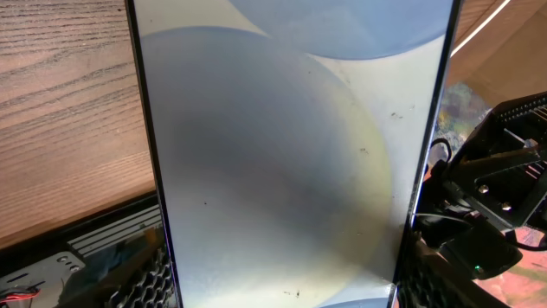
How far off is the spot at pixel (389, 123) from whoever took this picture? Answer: Looks like 7.5 centimeters.
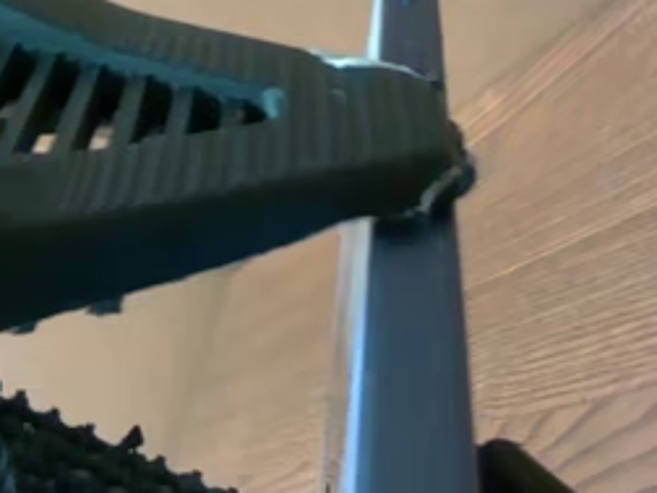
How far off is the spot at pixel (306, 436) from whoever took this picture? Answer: Looks like 65.6 centimeters.
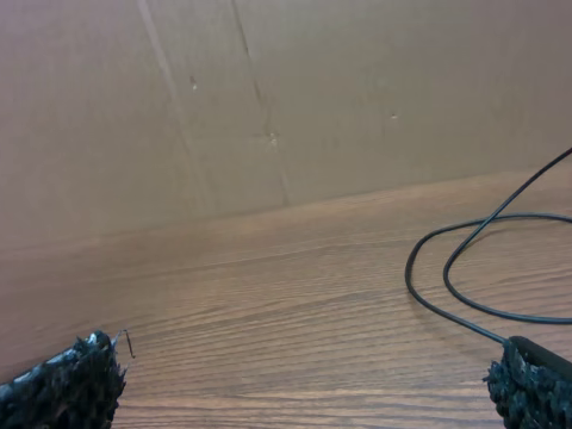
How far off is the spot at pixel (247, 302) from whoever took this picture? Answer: Looks like 44.5 centimeters.
